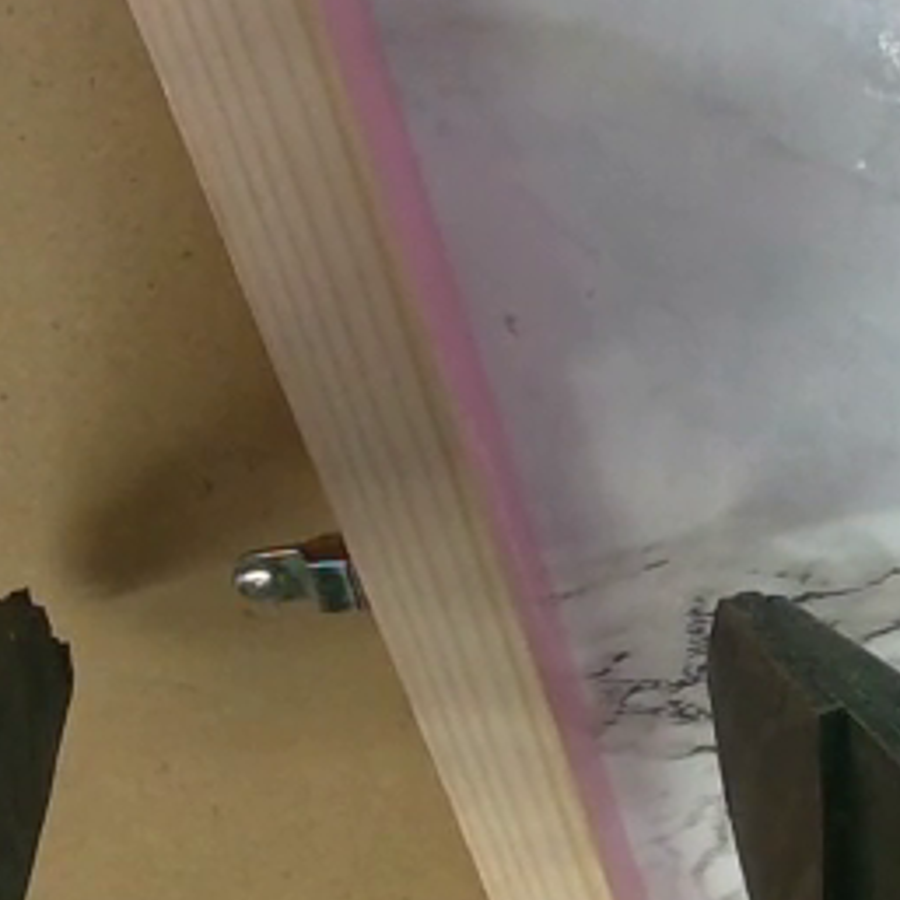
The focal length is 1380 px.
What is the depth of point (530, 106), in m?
0.136
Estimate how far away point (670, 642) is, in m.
0.172
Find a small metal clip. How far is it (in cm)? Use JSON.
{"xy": [309, 572], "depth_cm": 16.1}
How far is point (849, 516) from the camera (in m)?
0.160
